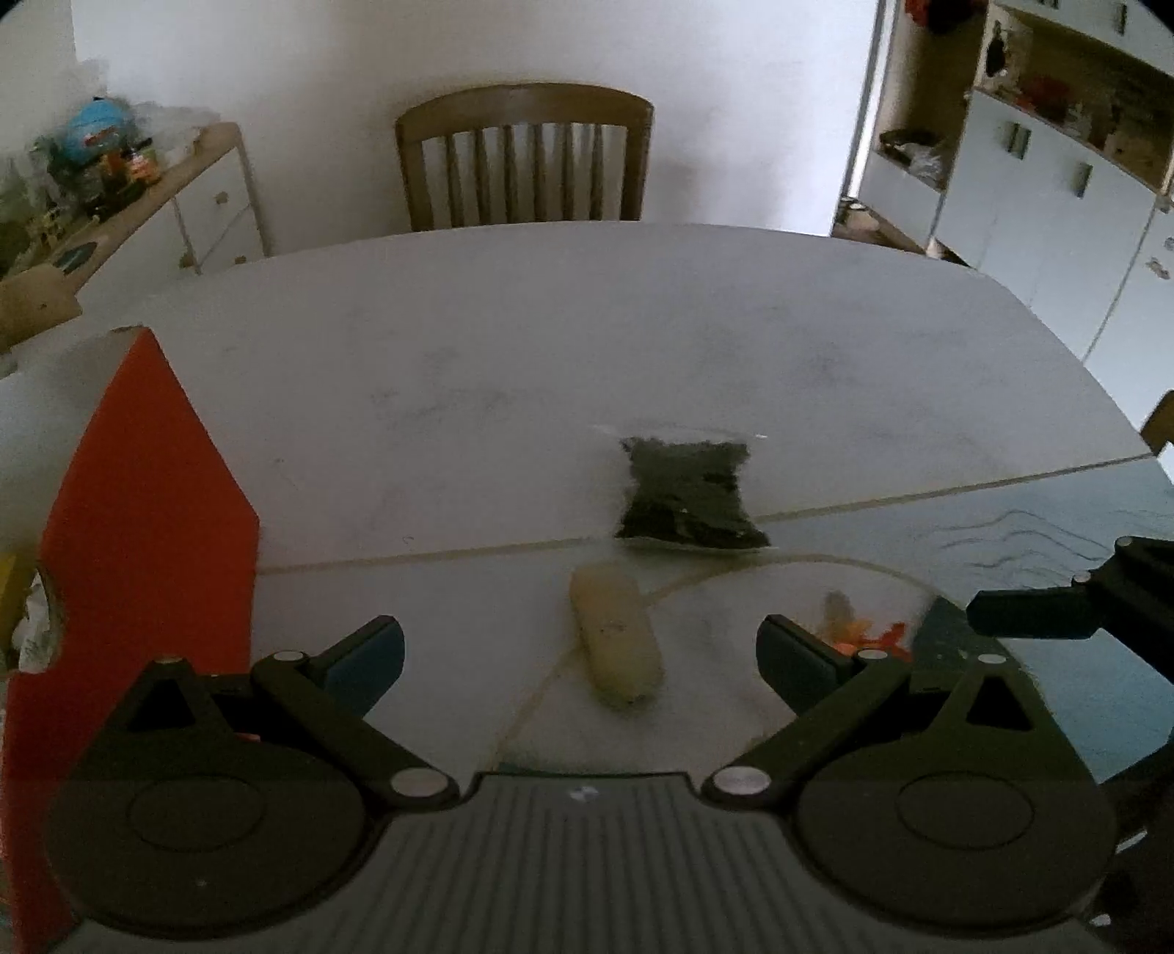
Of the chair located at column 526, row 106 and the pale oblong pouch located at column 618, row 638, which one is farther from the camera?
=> The chair.
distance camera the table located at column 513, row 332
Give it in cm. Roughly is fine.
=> Approximately 30 cm.
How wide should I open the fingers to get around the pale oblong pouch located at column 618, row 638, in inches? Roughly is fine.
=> Approximately 1 in.
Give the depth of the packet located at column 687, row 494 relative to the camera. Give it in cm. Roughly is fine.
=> Approximately 21 cm.
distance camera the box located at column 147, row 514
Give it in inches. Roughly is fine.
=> Approximately 5 in.
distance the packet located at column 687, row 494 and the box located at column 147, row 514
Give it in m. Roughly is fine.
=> Approximately 0.19 m.
